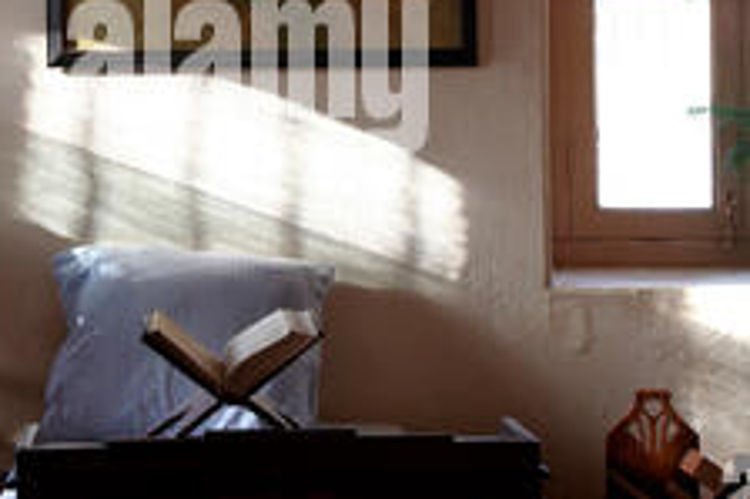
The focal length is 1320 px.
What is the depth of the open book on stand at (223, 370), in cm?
250.0
